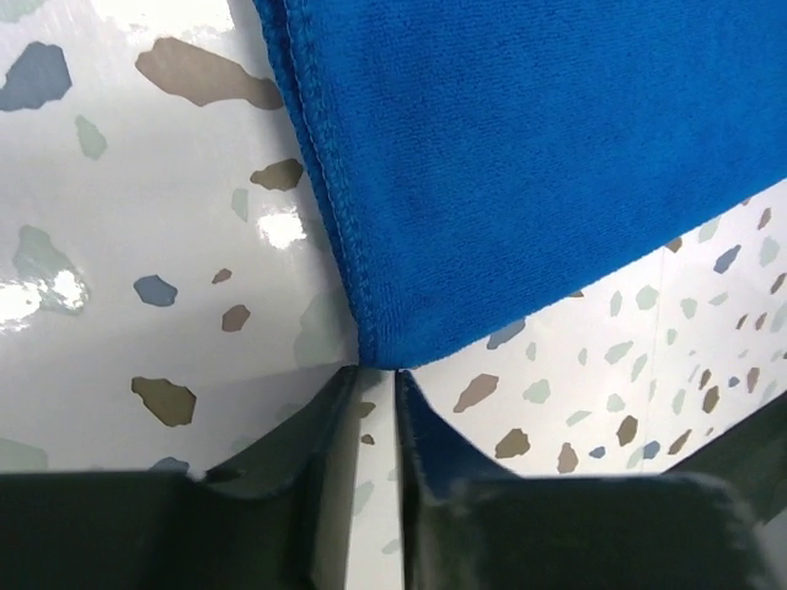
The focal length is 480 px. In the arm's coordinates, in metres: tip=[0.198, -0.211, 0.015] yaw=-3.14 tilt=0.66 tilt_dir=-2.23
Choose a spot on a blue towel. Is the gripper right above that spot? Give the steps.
Blue towel: pixel (504, 150)
Going straight down, the gripper lands at: (365, 368)
Gap right in the picture ≈ 0.035 m
Gap up in the picture ≈ 0.067 m
Picture right, in the arm's axes = (cos(yaw), sin(yaw)) = (cos(-3.14), sin(-3.14)) = (-1.000, -0.002)
Picture up, in the arm's axes = (-sin(yaw), cos(yaw)) = (0.002, -1.000)
Move = gap right × picture right + gap up × picture up = 0.035 × (-1.000, -0.002) + 0.067 × (0.002, -1.000) = (-0.035, -0.067) m
Target = tip + move = (0.198, -0.211) + (-0.035, -0.067) = (0.163, -0.278) m
Length of the move = √((-0.035)² + (-0.067)²) = 0.076 m
Lined up (within 0.02 m)? 0.076 ≥ 0.02, so no
